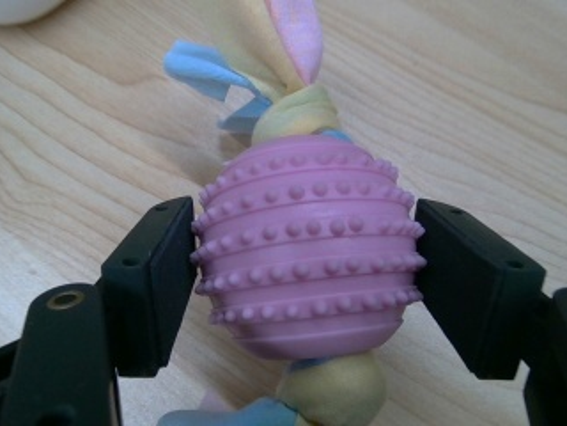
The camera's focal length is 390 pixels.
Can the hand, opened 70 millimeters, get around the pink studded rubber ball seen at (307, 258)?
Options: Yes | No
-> Yes
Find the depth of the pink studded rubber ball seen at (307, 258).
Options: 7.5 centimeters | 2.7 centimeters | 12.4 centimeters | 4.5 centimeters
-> 7.5 centimeters
